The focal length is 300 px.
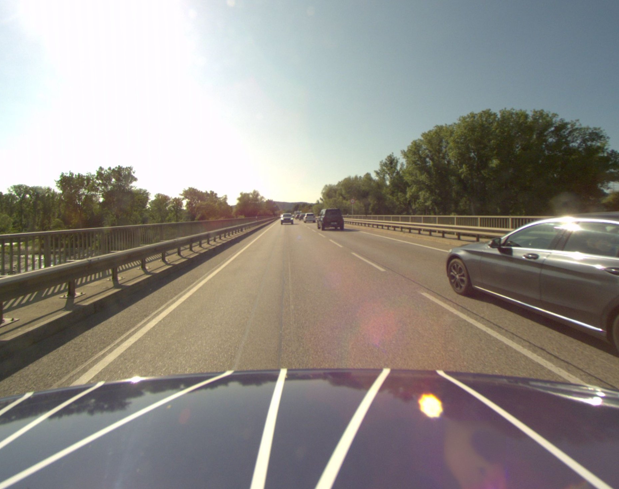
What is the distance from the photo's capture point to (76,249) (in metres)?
6.59

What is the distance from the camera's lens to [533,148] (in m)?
73.1

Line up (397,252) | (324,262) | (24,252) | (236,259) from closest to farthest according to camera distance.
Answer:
(24,252) → (324,262) → (236,259) → (397,252)

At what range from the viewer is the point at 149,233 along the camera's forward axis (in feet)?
33.8

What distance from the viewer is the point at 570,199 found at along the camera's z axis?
279 feet

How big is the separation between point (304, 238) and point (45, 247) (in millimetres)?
14083

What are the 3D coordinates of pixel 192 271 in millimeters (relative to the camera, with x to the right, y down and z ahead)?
(-3603, 810, 9028)

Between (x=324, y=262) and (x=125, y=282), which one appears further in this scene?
(x=324, y=262)

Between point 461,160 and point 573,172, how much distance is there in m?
23.6

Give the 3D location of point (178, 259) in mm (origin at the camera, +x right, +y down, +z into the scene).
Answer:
(-4477, 504, 10023)

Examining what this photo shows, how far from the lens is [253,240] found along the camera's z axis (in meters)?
18.8

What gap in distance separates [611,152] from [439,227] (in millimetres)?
92893

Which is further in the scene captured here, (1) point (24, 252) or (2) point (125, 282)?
(2) point (125, 282)

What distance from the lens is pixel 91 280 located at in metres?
5.00

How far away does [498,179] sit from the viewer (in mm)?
76502

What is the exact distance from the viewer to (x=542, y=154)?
76384mm

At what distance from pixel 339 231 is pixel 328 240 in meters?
7.23

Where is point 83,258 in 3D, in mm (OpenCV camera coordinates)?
(-5421, 346, 6872)

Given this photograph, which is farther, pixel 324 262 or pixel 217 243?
pixel 217 243

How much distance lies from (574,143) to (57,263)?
10605cm

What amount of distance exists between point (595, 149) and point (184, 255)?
105 meters

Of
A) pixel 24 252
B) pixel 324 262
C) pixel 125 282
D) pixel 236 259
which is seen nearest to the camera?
pixel 24 252

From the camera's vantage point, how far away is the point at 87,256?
22.9ft
